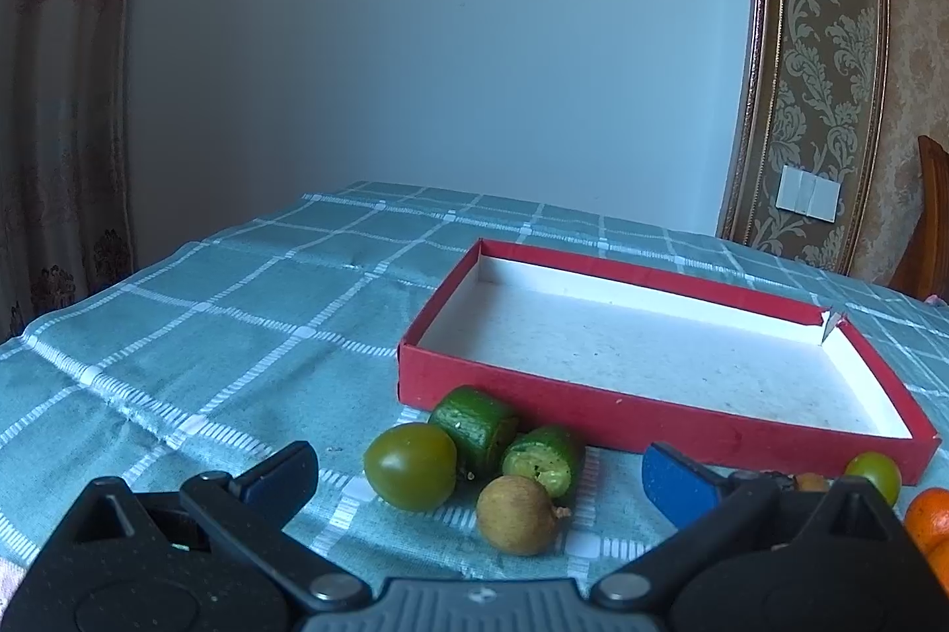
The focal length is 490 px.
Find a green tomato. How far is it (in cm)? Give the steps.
Location: (412, 466)
Opposite edges: (363, 467), (456, 467)
Apparent size = 456 - 363 = 93 px
Actual size ~ 3.4 cm
Depth = focal length * actual size / apparent size = 490 * 3.4 / 93 = 17.9 cm
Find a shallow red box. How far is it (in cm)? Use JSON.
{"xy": [628, 417], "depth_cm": 20.3}
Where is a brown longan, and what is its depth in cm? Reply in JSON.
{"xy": [516, 514], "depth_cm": 15.2}
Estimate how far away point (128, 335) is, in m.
0.25
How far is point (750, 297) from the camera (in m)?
0.35
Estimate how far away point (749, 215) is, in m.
0.82
